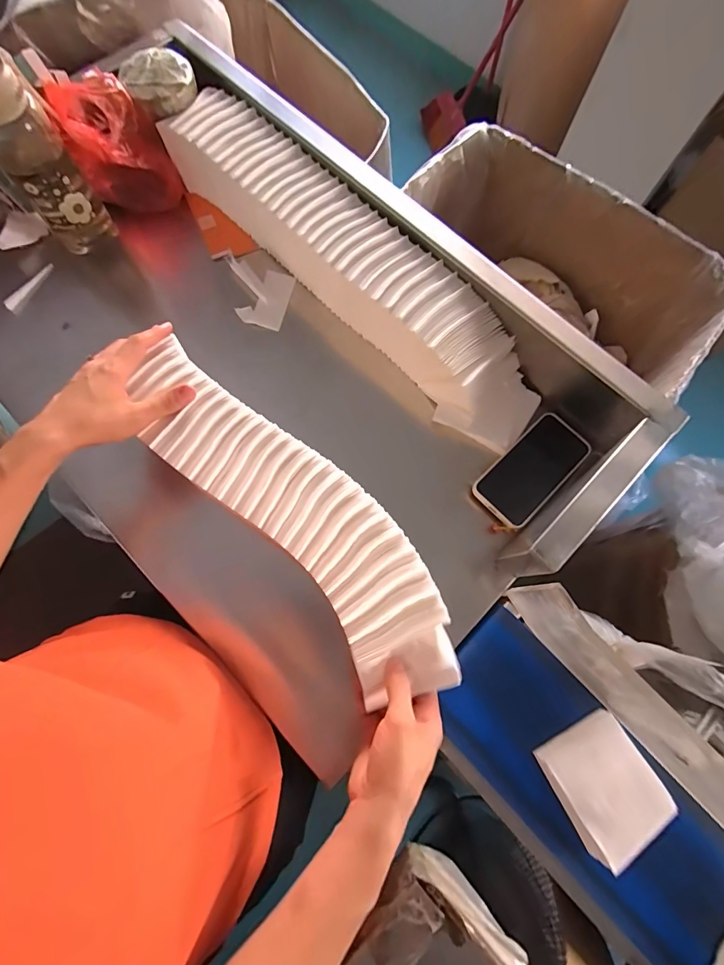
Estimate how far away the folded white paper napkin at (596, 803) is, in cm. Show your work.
Edges: (564, 731), (644, 850)
Actual size ≈ 14.2 cm
Apparent size = √((644 - 564)² + (850 - 731)²) = 143 px
Focal length ≈ 410 px
Distance = focal length · actual size / apparent size = 410 · 14.2 / 143 = 40.7 cm
